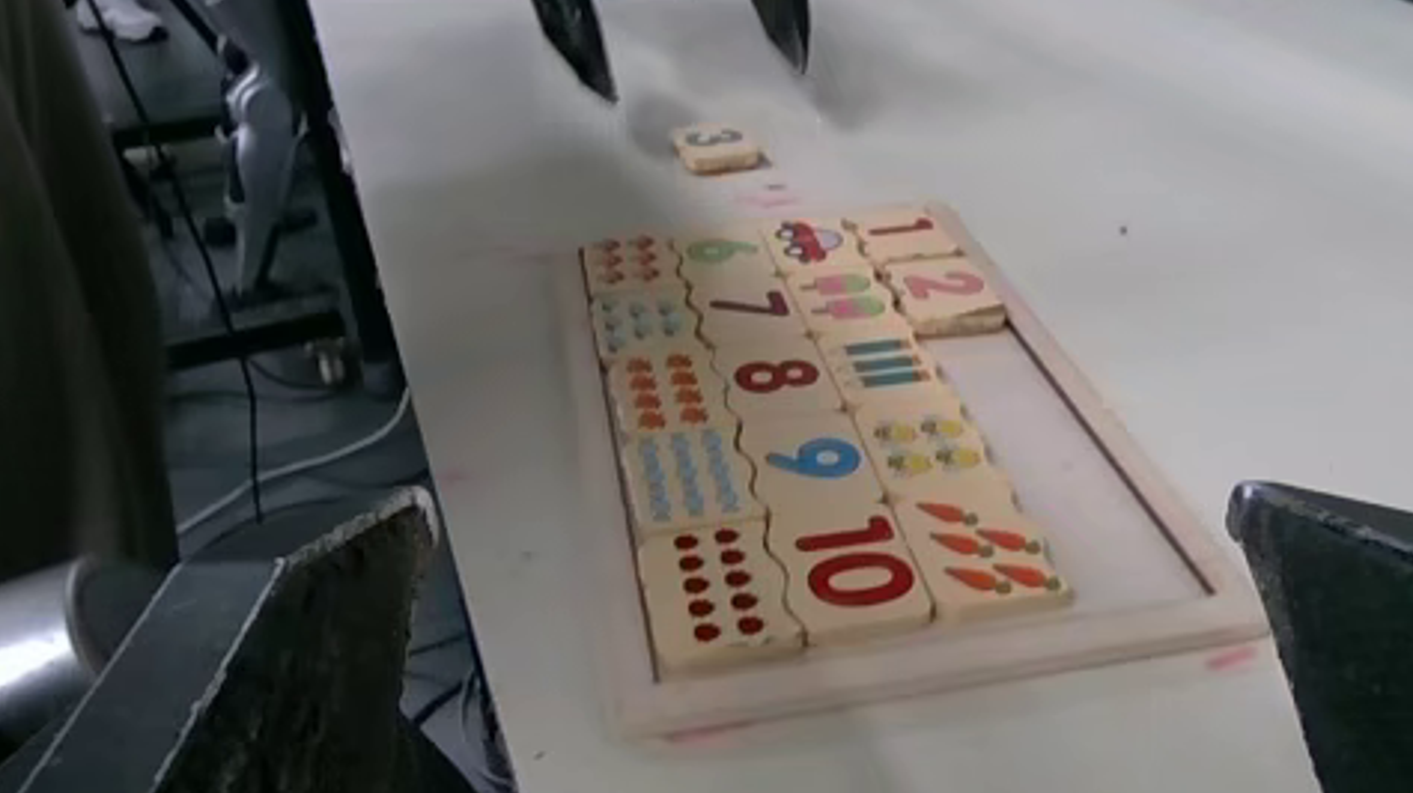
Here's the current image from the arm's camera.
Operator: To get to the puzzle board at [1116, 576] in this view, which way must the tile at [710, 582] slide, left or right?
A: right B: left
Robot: A
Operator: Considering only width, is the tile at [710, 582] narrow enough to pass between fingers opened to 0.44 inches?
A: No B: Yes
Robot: A
